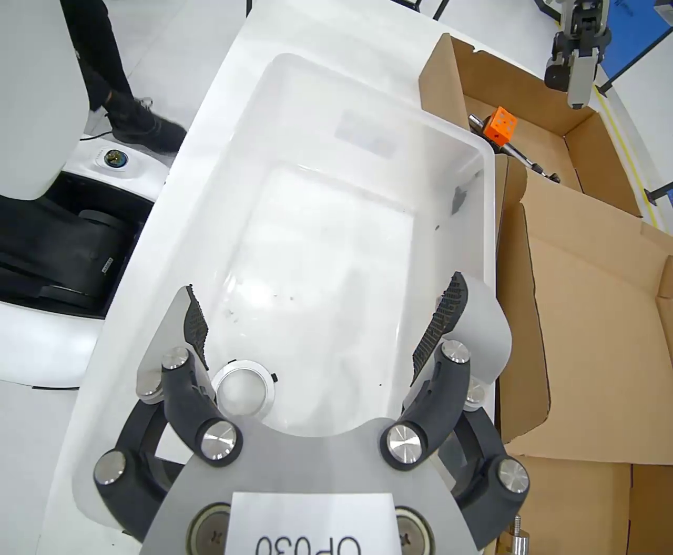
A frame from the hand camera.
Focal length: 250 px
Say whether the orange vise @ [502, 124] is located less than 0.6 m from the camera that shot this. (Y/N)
Y.
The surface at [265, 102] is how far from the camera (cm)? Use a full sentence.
The surface at [265, 102] is at a depth of 20.3 cm.
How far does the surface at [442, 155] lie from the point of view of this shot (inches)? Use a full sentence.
The surface at [442, 155] sits 9.2 in from the camera.
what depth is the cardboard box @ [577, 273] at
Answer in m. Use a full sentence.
The cardboard box @ [577, 273] appears at a camera distance of 0.263 m.
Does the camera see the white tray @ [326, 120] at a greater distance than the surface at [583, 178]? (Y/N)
N.
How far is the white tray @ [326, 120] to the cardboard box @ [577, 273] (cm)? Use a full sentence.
The straight-line distance between the white tray @ [326, 120] and the cardboard box @ [577, 273] is 31.4 cm.
